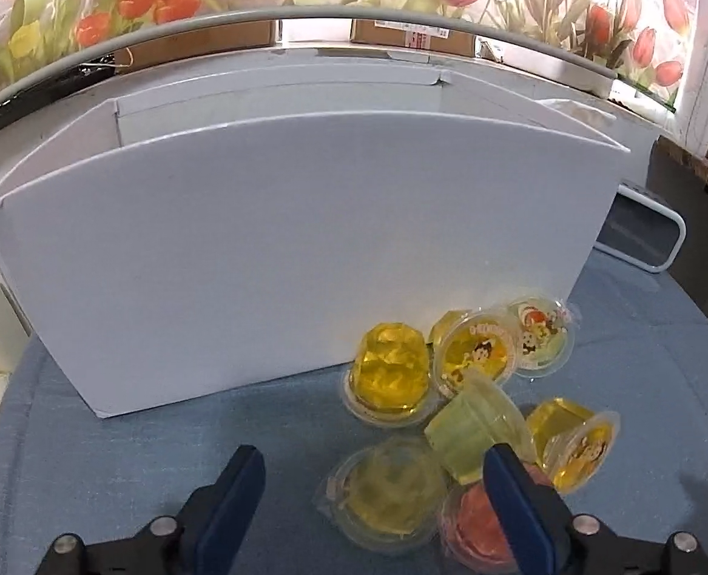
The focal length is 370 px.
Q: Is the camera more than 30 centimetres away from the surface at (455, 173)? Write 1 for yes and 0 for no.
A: 0
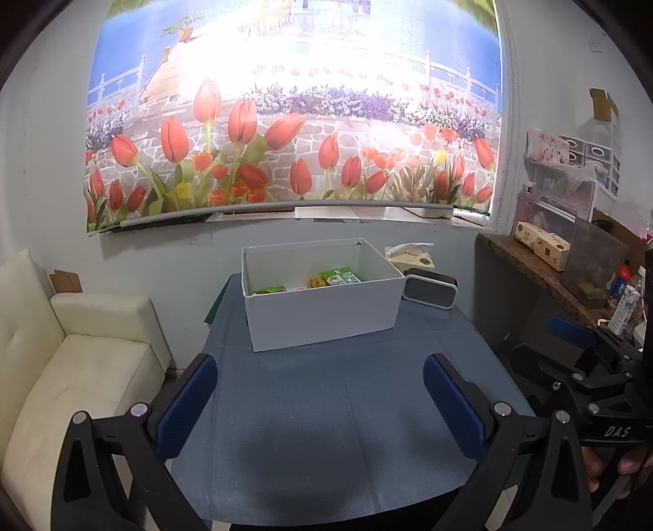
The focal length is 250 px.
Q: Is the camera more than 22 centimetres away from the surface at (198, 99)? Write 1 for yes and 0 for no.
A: 1
